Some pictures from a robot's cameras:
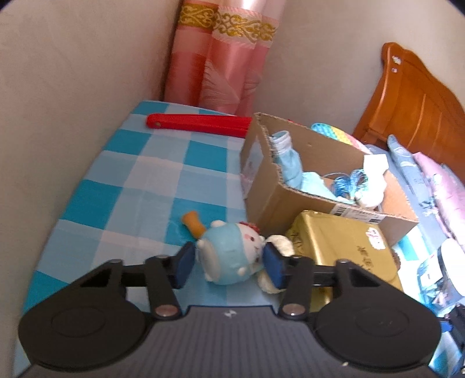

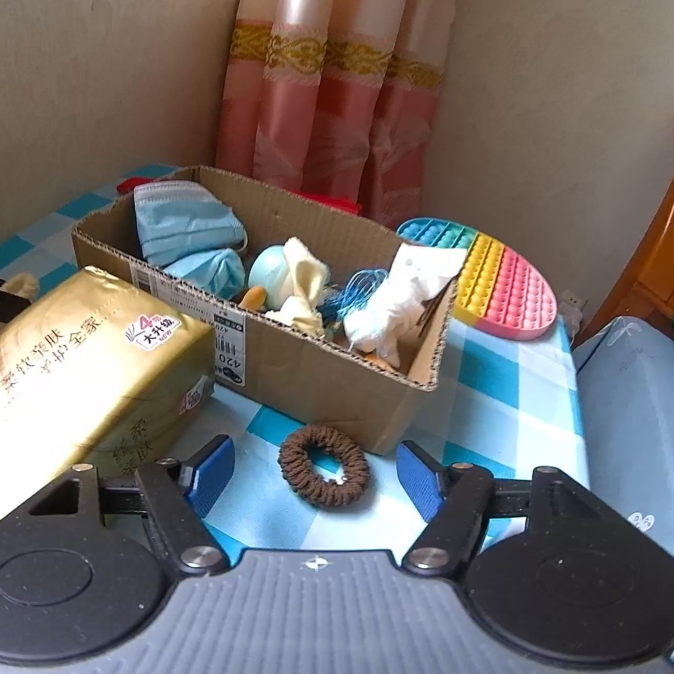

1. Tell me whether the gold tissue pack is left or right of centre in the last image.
left
